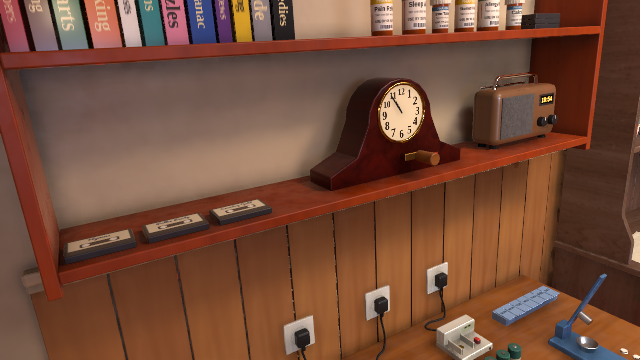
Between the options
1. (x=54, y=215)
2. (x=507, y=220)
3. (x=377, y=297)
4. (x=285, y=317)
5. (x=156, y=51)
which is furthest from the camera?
(x=507, y=220)

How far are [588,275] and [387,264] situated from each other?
81.3 cm

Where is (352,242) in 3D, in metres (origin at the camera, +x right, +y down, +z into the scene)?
(0.085, 0.164, 1.113)

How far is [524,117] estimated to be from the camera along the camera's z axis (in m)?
1.145

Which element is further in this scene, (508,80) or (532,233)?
(532,233)

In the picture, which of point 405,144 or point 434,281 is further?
point 434,281

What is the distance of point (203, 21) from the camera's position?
0.645m

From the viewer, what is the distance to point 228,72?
2.824ft

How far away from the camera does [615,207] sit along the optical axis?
1.367 metres

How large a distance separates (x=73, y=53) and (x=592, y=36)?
48.84 inches

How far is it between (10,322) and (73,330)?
0.338 feet

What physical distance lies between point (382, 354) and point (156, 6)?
1021mm

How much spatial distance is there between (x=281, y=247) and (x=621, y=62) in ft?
3.782

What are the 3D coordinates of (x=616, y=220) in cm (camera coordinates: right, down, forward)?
(96.1, 13.1, 137.2)

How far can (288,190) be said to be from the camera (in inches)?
35.55

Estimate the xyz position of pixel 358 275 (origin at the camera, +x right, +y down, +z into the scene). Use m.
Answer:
(0.105, 0.259, 1.149)

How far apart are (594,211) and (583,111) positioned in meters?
0.410

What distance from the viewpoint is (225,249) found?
36.80 inches

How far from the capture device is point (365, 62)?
3.349 feet

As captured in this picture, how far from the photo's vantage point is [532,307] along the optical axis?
130.4 cm

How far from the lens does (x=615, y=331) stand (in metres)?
1.216

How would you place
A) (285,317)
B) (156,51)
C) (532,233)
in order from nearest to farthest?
(156,51) < (285,317) < (532,233)
